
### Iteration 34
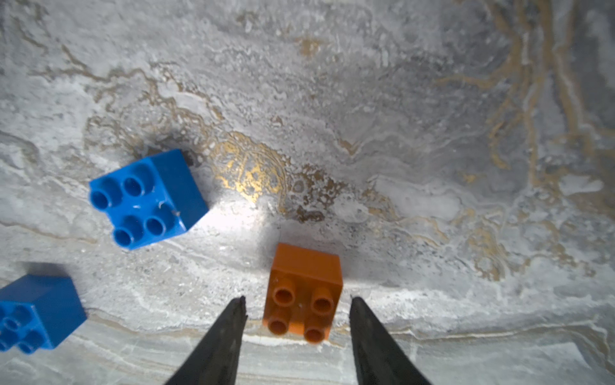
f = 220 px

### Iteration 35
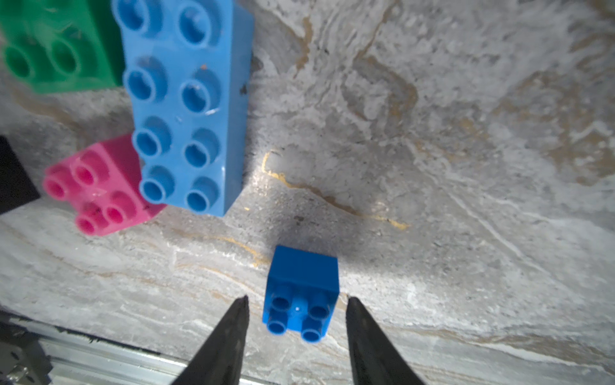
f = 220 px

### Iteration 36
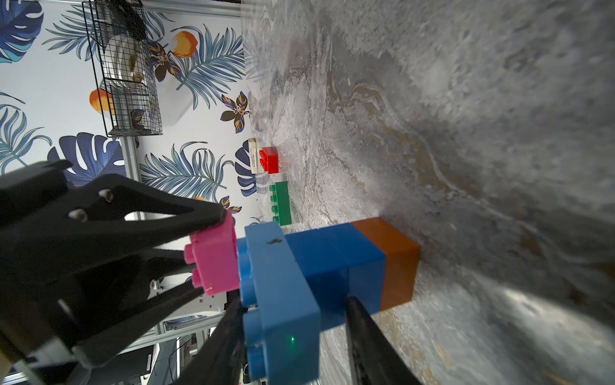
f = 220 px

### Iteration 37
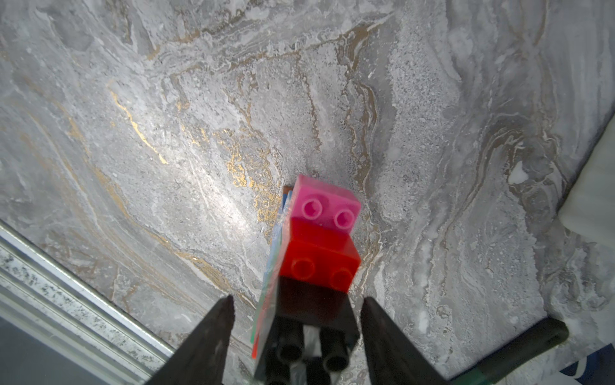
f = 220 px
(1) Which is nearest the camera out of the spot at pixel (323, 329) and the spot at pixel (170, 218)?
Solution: spot at pixel (323, 329)
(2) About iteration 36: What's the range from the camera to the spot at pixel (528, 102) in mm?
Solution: 60
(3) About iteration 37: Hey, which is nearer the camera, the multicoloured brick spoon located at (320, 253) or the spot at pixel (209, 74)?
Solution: multicoloured brick spoon located at (320, 253)
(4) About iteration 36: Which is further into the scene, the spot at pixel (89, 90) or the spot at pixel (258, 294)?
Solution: spot at pixel (89, 90)
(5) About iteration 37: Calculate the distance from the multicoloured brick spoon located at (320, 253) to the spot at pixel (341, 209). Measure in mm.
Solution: 26
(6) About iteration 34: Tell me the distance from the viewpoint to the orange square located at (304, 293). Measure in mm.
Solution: 94
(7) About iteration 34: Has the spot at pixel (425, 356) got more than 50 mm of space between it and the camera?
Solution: Yes.
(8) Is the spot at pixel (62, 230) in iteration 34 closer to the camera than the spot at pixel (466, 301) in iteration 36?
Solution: No.
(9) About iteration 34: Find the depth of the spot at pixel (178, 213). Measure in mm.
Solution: 87
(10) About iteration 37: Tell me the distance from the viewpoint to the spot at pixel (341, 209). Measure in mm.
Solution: 114
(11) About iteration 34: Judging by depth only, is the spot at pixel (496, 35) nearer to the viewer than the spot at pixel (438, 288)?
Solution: Yes.
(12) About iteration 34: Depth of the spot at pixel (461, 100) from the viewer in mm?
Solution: 85
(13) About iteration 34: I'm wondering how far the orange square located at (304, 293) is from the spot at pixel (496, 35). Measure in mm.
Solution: 118
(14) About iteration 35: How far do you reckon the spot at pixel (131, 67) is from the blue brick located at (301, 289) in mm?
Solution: 95
